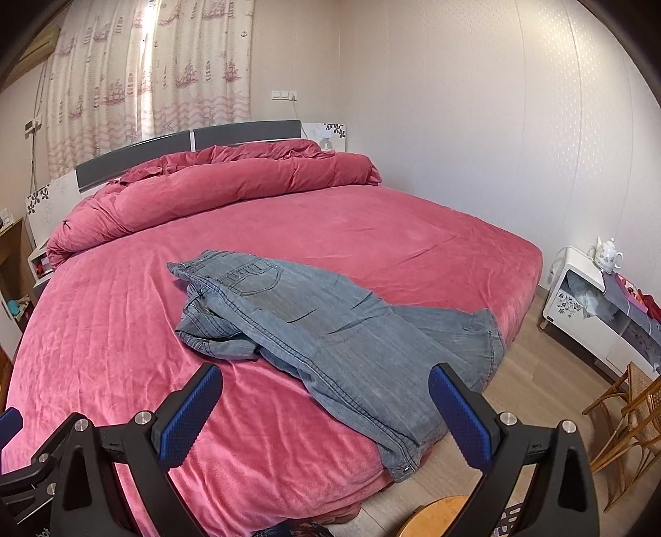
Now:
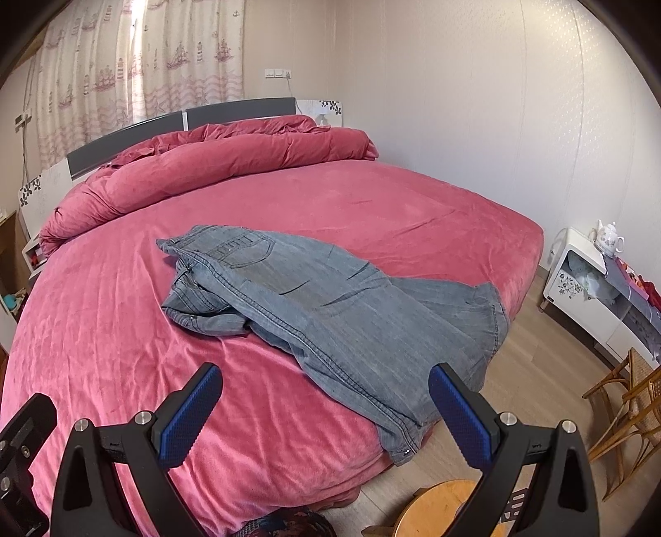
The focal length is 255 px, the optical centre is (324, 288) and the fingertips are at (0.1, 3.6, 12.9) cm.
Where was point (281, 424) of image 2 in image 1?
[289, 441]
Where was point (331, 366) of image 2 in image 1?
[336, 390]
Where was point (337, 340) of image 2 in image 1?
[342, 366]
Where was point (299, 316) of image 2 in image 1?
[307, 343]
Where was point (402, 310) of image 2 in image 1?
[403, 338]
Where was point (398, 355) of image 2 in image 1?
[399, 380]
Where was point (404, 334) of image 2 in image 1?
[404, 360]
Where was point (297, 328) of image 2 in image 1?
[305, 355]
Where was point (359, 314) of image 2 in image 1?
[363, 341]
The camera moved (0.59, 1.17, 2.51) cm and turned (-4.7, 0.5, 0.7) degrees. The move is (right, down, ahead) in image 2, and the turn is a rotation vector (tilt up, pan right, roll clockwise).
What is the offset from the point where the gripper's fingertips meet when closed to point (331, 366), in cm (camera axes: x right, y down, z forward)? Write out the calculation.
Match in image 1: (336, 390)
Lens distortion: small
Without the rotation = (336, 390) rotated by (4.7, -0.5, -0.7) degrees = (335, 366)
Parallax in x = 335 - 331 = 4 px, too small to triangulate
Depth by eye: about 27.4 cm
Right of the camera: about 0.7 cm
Down from the camera: about 8.7 cm
From the fingertips = (right, down, depth) - fingertips = (0.7, 8.7, 27.4) - (0.1, 3.6, 12.9) = (0.6, 5.1, 14.5) cm
Between the fingers? no
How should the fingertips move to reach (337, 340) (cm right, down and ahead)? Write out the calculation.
Match in image 1: (342, 366)
Lens distortion: small
Without the rotation = (342, 366) rotated by (4.7, -0.5, -0.7) degrees = (340, 343)
Parallax in x = 340 - 337 = 3 px, too small to triangulate
Depth by eye: about 29.2 cm
Right of the camera = (x - centre x) * depth / focal length = (337 - 324) * 29.2 / 255 = 1.5 cm
Down from the camera = (y - centre y) * depth / focal length = (340 - 288) * 29.2 / 255 = 6.0 cm
From the fingertips = (right, down, depth) - fingertips = (1.5, 6.0, 29.2) - (0.1, 3.6, 12.9) = (1.4, 2.4, 16.3) cm
Between the fingers? no
